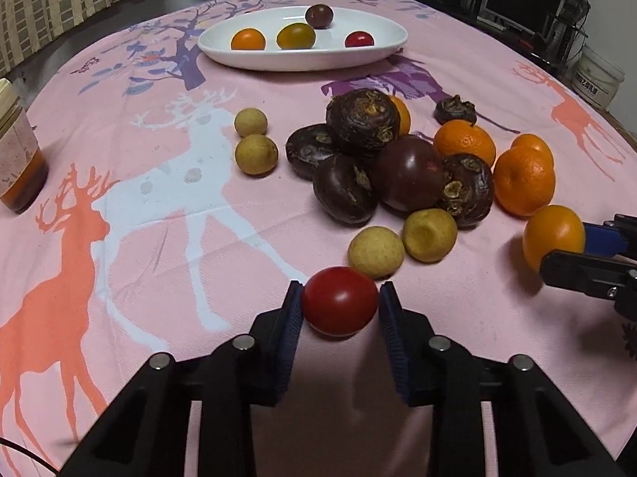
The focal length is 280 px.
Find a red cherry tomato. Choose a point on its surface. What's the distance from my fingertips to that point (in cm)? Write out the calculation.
Where the fingertips would meet: at (340, 294), depth: about 13.1 cm
Red cherry tomato: at (340, 301), depth: about 10.2 cm
Forward = object depth - fingertip depth = 10.2 - 13.1 = -2.9 cm
Right of the fingertips: about 0.0 cm
Down from the fingertips: about -0.5 cm
Straight-line distance = sqrt(forward^2 + right^2 + down^2) = sqrt((-2.9)^2 + 0.0^2 + (-0.5)^2) = 2.9 cm
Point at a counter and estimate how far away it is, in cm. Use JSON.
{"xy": [116, 241], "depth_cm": 13.0}
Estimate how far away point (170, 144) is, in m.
0.182
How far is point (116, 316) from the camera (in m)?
0.106
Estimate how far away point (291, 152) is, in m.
0.160
